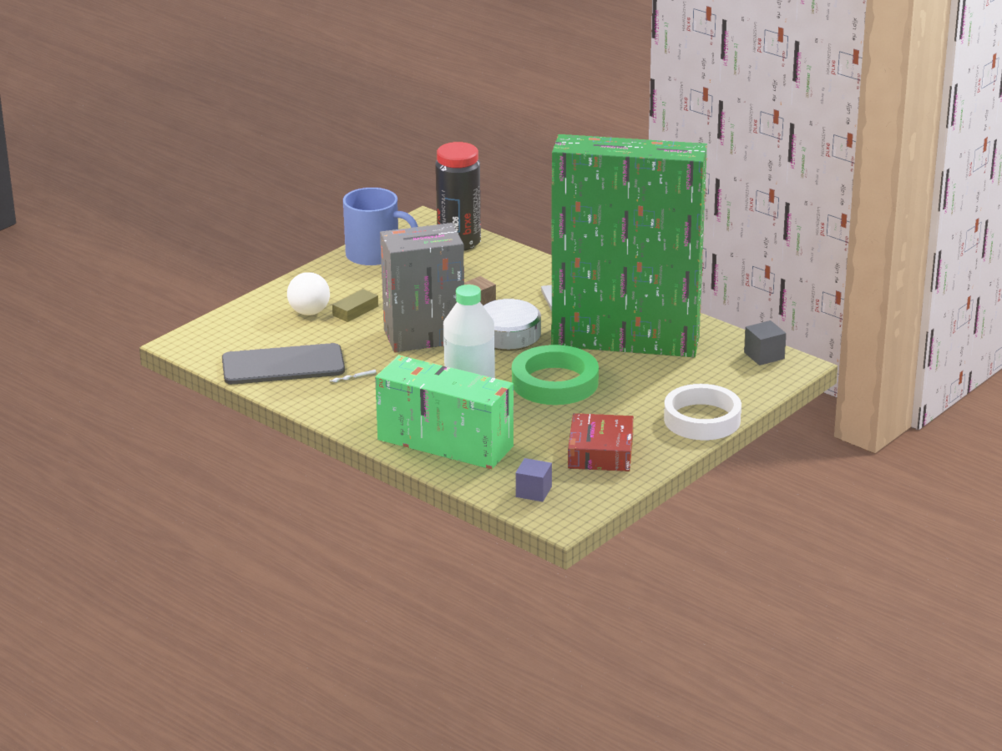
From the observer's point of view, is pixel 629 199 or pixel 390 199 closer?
pixel 629 199

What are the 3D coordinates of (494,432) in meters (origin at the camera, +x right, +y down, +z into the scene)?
(-0.007, 0.068, 2.779)

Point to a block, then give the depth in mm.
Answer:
[355,305], 3118 mm

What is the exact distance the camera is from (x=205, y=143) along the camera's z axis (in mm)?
5414

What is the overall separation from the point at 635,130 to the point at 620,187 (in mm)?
2566

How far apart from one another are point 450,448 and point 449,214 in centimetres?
54.5

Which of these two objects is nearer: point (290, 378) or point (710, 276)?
point (290, 378)

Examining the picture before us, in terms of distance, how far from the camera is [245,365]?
3.00 metres

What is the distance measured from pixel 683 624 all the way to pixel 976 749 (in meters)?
0.53

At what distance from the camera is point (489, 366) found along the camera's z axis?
2.90 m

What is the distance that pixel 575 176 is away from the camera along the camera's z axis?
9.592 feet

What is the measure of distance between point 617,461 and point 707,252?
5.700ft

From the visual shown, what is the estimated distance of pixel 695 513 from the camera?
406.7 centimetres

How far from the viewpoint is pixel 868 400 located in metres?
4.18

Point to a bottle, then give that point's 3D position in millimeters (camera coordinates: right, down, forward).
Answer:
[469,335], at (-38, -50, 2867)

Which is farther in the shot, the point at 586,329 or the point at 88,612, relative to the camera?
the point at 88,612

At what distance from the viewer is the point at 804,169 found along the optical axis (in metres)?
4.23

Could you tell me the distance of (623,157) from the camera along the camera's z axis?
2900 millimetres

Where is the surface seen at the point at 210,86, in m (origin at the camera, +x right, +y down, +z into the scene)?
(-0.709, -0.705, 5.705)
